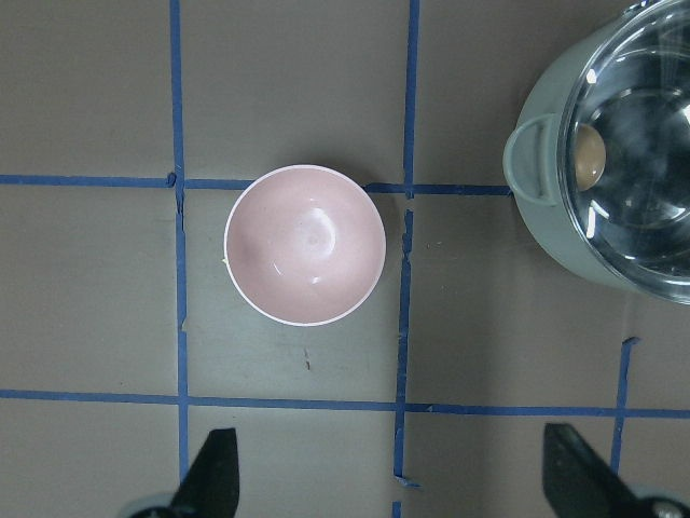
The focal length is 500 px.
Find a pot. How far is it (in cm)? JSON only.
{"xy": [537, 206], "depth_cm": 43.4}
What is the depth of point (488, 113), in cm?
50.0
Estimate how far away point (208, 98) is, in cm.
50.2
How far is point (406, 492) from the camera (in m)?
0.555
